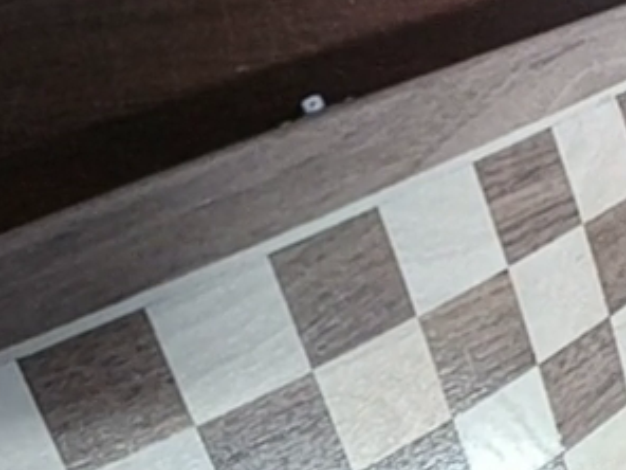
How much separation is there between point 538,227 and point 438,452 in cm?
6.6

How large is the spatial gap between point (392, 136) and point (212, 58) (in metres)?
0.05

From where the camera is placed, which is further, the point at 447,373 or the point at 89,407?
the point at 447,373

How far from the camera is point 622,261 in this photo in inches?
8.07

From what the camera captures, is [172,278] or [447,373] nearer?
[172,278]

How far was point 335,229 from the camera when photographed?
0.556 feet

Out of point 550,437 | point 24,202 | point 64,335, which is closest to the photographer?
point 64,335

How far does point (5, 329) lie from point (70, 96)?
63 millimetres

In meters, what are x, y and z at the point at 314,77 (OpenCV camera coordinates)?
(0.001, -0.044, 0.195)

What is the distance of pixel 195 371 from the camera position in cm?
15.6

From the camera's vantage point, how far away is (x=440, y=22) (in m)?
0.21

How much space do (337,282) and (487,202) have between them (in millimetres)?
48

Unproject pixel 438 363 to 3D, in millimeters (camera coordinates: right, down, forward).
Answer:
(33, 33, 180)

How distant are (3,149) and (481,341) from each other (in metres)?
0.13

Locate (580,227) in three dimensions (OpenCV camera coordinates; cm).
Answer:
(7.8, -0.2, 19.9)

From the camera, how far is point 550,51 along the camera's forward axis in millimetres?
196

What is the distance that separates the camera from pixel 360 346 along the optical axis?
172 mm

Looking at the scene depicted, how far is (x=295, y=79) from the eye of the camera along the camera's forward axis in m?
0.19

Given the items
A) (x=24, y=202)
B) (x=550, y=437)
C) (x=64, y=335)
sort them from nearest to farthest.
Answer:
(x=64, y=335), (x=24, y=202), (x=550, y=437)

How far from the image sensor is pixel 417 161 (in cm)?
17.8

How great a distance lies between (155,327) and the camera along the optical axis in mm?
153

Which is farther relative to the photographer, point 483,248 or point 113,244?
point 483,248

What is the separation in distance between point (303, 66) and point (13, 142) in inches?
3.20
